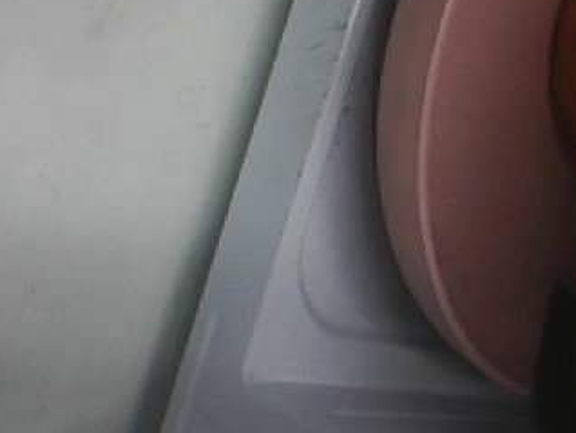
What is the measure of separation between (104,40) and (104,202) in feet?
0.167

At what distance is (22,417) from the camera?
0.929 ft

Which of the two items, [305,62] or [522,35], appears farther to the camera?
[522,35]

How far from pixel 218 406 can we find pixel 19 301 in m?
0.073

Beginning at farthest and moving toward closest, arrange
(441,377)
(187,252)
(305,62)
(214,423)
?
(441,377), (187,252), (305,62), (214,423)

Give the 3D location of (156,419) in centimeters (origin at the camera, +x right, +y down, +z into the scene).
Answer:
(-4.5, 6.8, 31.6)

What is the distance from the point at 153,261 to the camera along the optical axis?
0.300m

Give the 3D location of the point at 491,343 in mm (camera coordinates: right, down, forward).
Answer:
(67, 41, 314)

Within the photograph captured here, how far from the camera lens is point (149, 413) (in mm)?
314

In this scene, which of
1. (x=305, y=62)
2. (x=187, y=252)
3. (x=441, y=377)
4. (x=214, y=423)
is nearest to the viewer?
(x=214, y=423)

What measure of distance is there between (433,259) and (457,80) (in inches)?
2.96

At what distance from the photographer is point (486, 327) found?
1.045 feet

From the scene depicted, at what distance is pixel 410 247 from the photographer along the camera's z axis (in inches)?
10.83

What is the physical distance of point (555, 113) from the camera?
352 millimetres

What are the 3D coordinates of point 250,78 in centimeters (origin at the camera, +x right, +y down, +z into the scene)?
(-1.3, -4.7, 30.5)

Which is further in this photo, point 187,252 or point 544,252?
point 544,252

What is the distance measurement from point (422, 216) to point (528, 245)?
0.347 ft

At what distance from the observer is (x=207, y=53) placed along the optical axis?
292mm

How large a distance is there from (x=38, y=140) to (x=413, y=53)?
0.112 metres

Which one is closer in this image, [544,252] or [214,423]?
[214,423]

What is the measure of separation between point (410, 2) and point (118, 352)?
0.145m

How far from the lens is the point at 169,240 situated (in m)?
0.301

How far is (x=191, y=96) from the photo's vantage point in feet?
0.961
